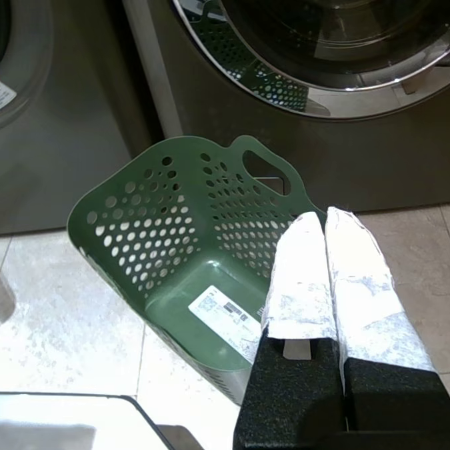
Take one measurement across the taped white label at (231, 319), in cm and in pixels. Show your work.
True size ~ 6.7 cm
Edge pixels: (219, 335), (242, 308)
Size in pixels = sqrt((242 - 219)**2 + (335 - 308)**2) = 35 px
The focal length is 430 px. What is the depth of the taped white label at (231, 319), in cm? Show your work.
Distance from the camera = focal length * true size / size in pixels = 430 * 6.7 / 35 = 82.3 cm
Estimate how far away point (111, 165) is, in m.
0.818
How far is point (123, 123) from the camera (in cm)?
75.3
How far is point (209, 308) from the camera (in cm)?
84.6
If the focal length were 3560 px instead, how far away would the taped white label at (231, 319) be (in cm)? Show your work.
Distance from the camera = focal length * true size / size in pixels = 3560 * 6.7 / 35 = 681.5 cm
